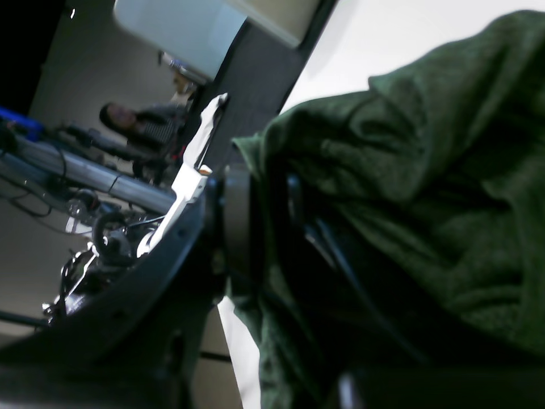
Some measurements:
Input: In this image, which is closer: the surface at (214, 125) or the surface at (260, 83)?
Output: surface at (260, 83)
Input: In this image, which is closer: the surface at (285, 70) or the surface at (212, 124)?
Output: surface at (285, 70)
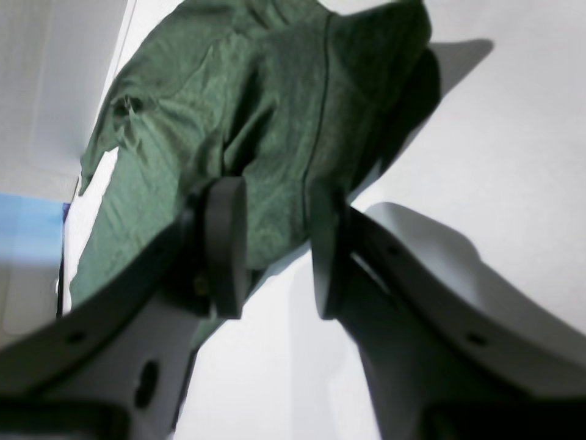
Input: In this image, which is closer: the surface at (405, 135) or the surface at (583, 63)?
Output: surface at (583, 63)
